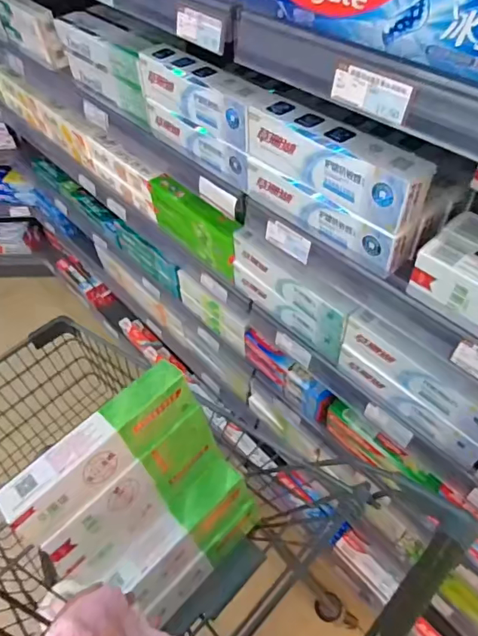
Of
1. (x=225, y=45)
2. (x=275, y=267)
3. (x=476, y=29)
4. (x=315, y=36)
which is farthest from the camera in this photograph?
(x=275, y=267)

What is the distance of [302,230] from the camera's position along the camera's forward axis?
58.6 centimetres

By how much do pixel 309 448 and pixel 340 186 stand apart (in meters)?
0.718

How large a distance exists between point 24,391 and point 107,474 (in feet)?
1.900

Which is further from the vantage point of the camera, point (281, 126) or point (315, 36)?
point (281, 126)

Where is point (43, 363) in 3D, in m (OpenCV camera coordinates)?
(-0.431, 0.101, 1.039)

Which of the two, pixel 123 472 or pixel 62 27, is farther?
pixel 62 27

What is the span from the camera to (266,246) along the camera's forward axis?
67.9 cm

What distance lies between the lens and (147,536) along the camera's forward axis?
62.0 centimetres

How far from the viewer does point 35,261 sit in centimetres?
196.6

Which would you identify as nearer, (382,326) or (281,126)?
(281,126)

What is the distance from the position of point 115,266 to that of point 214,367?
1.513ft

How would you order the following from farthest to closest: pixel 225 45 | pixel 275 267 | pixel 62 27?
1. pixel 62 27
2. pixel 275 267
3. pixel 225 45

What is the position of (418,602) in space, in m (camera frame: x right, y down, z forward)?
(0.162, 0.257, 0.425)

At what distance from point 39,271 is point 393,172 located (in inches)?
73.49

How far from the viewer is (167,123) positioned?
69.4 centimetres

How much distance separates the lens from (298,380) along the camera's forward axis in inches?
34.55

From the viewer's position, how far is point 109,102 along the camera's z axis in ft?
2.606

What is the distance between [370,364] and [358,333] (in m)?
0.050

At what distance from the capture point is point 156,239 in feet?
3.307

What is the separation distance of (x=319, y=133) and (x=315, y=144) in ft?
0.036

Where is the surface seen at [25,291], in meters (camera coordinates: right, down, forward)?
(-0.933, -0.116, 2.064)

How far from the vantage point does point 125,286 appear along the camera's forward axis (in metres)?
1.451
